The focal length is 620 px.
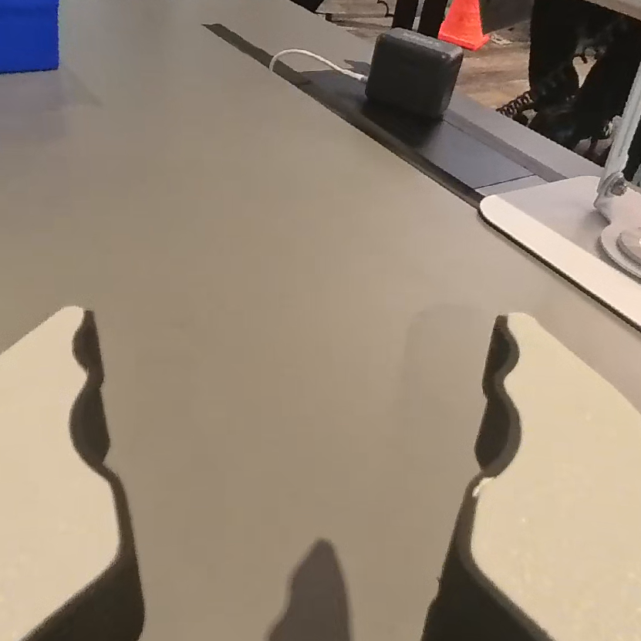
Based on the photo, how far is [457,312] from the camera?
0.369 metres

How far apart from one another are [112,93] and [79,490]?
0.526 metres

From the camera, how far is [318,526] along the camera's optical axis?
9.46 inches

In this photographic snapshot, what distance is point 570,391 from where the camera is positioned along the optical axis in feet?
0.334

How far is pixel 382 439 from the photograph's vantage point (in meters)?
0.282

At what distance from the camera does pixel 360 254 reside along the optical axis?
15.75 inches

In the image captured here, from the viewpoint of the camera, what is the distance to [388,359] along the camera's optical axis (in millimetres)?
326

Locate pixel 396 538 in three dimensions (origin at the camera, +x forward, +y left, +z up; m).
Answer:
(0.242, -0.030, -0.087)

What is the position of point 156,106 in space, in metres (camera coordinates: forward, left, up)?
(0.534, 0.139, 0.179)

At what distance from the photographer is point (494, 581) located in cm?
6.9

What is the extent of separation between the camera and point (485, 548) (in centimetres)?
7.3

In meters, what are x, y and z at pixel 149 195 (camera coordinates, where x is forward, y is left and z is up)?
(0.417, 0.115, 0.082)

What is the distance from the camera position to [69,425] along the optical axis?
0.089 meters
